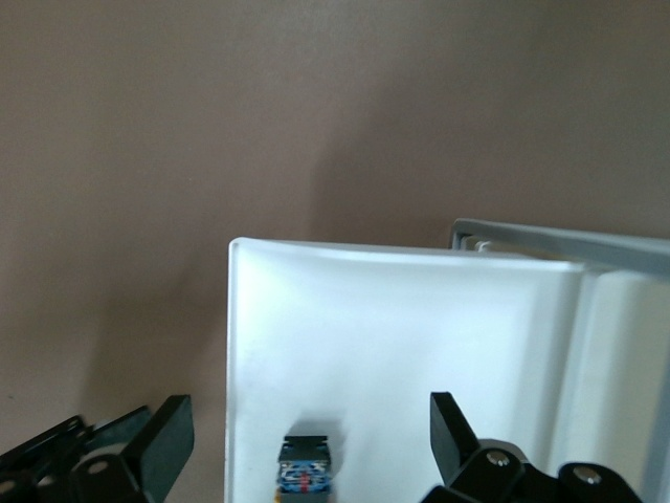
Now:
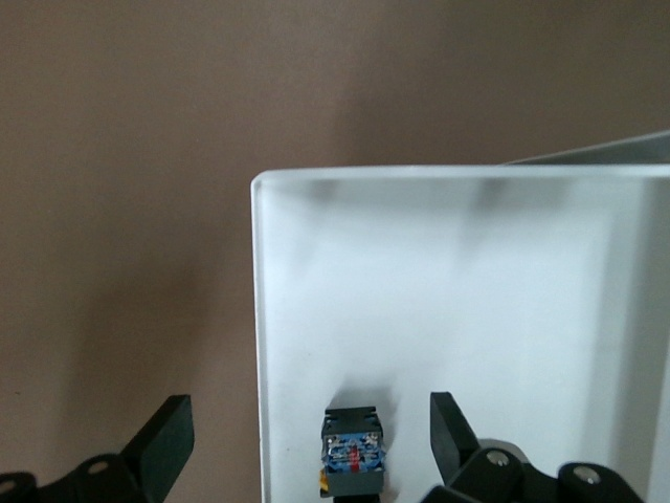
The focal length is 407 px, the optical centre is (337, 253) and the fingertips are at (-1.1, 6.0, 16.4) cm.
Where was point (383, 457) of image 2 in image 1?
[329, 481]
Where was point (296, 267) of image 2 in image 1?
[265, 315]
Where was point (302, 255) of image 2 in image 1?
[270, 305]
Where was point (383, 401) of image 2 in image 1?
[334, 432]
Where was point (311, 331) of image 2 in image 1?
[275, 369]
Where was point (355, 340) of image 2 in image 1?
[313, 378]
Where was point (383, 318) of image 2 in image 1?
[338, 361]
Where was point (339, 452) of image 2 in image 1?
[291, 476]
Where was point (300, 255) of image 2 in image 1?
[270, 305]
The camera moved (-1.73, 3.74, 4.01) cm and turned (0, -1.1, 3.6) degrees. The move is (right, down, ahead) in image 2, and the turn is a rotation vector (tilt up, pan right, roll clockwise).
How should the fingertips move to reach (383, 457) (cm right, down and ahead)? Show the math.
Same point in image 1: (329, 481)
Lens distortion: small
With the camera's turn undone = (329, 481) rotated by (0, 1.1, -3.6) degrees = (351, 481)
Shift in x = 351 - 383 = -32 px
Pixels from centre = 351 - 337 = 14 px
Depth = (focal length * move right - pixels from centre * move ahead) / shift = (407 * (-1.73) - 14 * 4.01) / (-32) = (-704.11 - 56.14) / (-32) = -760.25 / (-32) = 23.8 cm
Right of the camera ~ 2.7 cm
Down from the camera ~ 12.1 cm
From the fingertips = (right, down, depth) - fingertips = (2.7, 12.1, 23.8) - (-1.1, 6.0, 16.4) = (3.8, 6.1, 7.4) cm
If I closed now, would that point be between the fingertips? no
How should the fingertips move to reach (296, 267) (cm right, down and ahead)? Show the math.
Same point in image 1: (265, 315)
Lens distortion: small
With the camera's turn undone = (265, 315) rotated by (0, 1.1, -3.6) degrees = (277, 319)
Shift in y = 319 - 267 = 52 px
Pixels from centre = 319 - 253 = 66 px
Depth = (focal length * move down - pixels from centre * move ahead) / shift = (407 * 3.74 - 66 * 4.01) / 52 = (1522.18 - 264.66) / 52 = 1257.52 / 52 = 24.2 cm
Right of the camera = (x - centre x) * depth / focal length = (296 - 337) * 24.2 / 407 = -2.4 cm
Down from the camera = (y - centre y) * depth / focal length = (267 - 253) * 24.2 / 407 = 0.8 cm
From the fingertips = (right, down, depth) - fingertips = (-2.4, 0.8, 24.2) - (-1.1, 6.0, 16.4) = (-1.3, -5.2, 7.8) cm
If I closed now, would that point be between the fingertips? no
